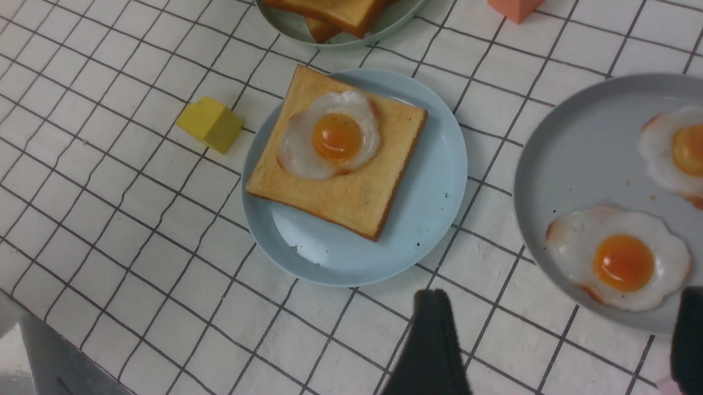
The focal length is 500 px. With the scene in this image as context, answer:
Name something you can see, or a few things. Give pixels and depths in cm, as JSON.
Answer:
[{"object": "yellow block", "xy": [210, 124], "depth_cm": 44.6}, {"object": "pale blue plate", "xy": [434, 180], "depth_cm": 40.5}, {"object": "grey plate", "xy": [573, 137], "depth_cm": 38.4}, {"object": "fried egg", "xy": [329, 137], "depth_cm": 40.5}]

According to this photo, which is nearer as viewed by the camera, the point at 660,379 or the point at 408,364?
the point at 408,364

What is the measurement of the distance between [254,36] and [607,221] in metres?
0.37

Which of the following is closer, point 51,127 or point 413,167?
point 413,167

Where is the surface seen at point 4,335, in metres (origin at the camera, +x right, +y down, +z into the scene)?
(-0.329, 0.132, 0.482)

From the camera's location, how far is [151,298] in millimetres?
444

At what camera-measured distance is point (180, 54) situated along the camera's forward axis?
0.53 meters

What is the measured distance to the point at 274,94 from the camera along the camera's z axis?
0.48m

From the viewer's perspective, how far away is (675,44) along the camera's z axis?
1.279ft

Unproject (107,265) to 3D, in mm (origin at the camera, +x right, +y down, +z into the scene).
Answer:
(-224, 63, 469)

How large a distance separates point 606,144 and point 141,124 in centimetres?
42.6

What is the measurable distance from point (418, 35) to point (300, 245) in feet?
0.71

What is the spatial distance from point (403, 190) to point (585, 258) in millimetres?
144

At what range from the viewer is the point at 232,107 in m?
0.49

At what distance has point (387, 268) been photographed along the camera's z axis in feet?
1.27

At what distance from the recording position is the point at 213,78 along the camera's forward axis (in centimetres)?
50.6

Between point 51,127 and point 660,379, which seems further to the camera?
point 51,127

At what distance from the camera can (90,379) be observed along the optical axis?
49.9 cm
